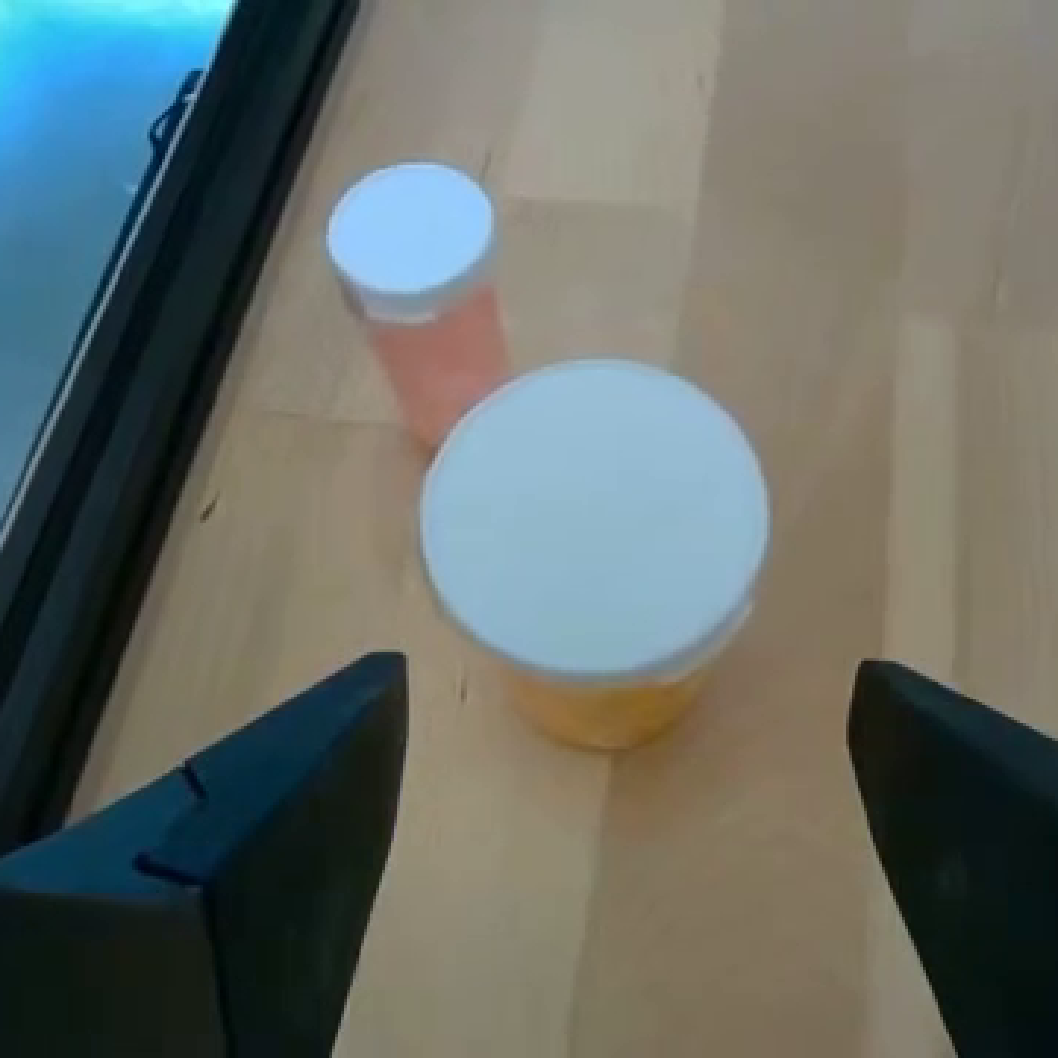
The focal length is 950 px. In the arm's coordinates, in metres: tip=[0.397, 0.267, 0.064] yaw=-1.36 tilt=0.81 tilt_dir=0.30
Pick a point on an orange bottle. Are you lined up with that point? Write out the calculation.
Orange bottle: pixel (595, 574)
Where the gripper would land, going straight down: (638, 811)
Error right in the picture ~ -0.003 m
Error up in the picture ~ 0.017 m
Picture right, in the arm's axes = (cos(yaw), sin(yaw)) = (cos(-1.36), sin(-1.36)) = (0.209, -0.978)
Picture up, in the arm's axes = (-sin(yaw), cos(yaw)) = (0.978, 0.209)
Move = error right * picture right + error up * picture up = -0.003 * (0.209, -0.978) + 0.017 * (0.978, 0.209) = (0.016, 0.006) m
New position = tip + move = (0.397, 0.267) + (0.016, 0.006) = (0.413, 0.273) m
Distance to move = sqrt(0.016**2 + 0.006**2) = 0.017 m
Lined up (within 0.02 m)? 0.017 < 0.02, so yes
